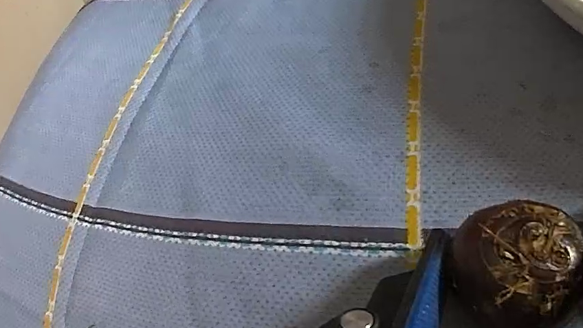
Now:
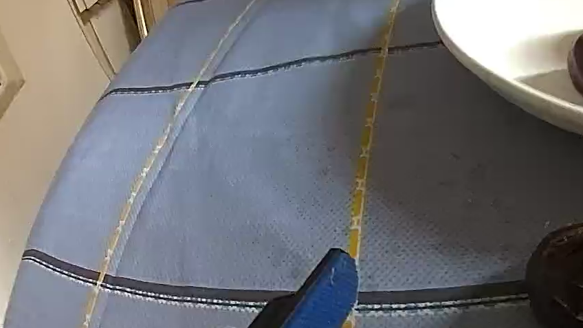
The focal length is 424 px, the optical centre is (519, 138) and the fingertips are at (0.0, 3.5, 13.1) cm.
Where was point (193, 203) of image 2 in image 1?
[202, 120]
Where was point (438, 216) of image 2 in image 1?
[509, 148]
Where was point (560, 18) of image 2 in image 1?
out of view
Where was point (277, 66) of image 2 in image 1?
out of view
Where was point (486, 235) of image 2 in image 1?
[565, 171]
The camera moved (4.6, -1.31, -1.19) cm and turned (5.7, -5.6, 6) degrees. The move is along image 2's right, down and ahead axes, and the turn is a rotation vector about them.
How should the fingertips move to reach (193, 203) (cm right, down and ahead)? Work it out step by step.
Match in image 1: (202, 120)
Lens distortion: too large to triangulate
Estimated depth ≈ 17.0 cm
Right of the camera ≈ -17.0 cm
Down from the camera ≈ 3.3 cm
From the fingertips = (right, down, depth) - fingertips = (-17.0, 3.3, 17.0) - (0.0, 3.5, 13.1) = (-17.0, -0.2, 3.9) cm
Between the fingers? no
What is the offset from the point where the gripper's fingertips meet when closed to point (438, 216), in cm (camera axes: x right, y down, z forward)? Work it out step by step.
Match in image 1: (509, 148)
Lens distortion: small
Corrected for the turn = (509, 148) rotated by (-5.7, 5.6, -6) degrees = (554, 189)
Shift in x = 554 - 438 = 116 px
Pixels from centre = 554 - 519 = 35 px
Depth = (focal length * move right - pixels from centre * move ahead) / shift = (424 * 4.6 - 35 * (-1.19)) / 116 = (1950.4 - (-41.65)) / 116 = 1992.05 / 116 = 17.2 cm
Right of the camera ≈ -3.4 cm
Down from the camera ≈ 3.3 cm
From the fingertips = (right, down, depth) - fingertips = (-3.4, 3.3, 17.2) - (0.0, 3.5, 13.1) = (-3.4, -0.2, 4.1) cm
Between the fingers? no
